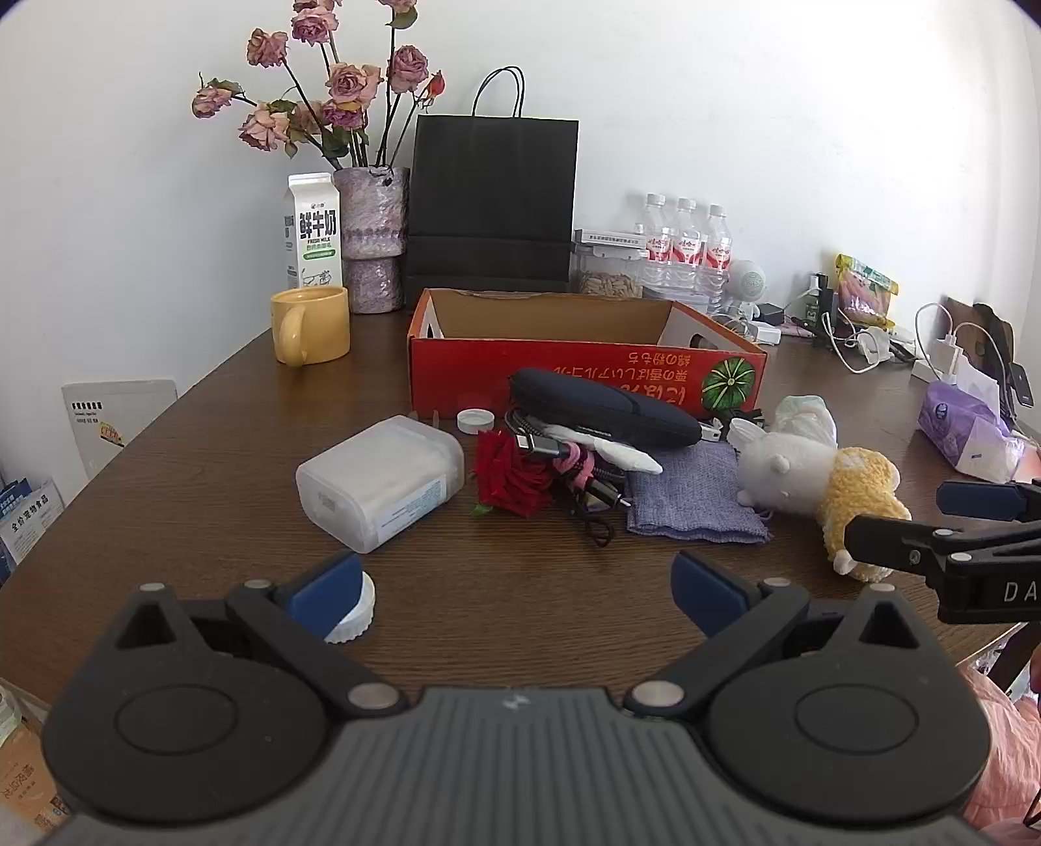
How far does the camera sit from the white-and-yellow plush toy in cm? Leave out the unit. 24.8
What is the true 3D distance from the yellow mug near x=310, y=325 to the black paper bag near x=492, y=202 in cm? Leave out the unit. 35.2
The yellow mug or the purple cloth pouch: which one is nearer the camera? purple cloth pouch
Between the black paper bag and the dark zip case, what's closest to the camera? dark zip case
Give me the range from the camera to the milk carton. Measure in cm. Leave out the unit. 61.5
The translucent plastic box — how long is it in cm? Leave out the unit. 9.7
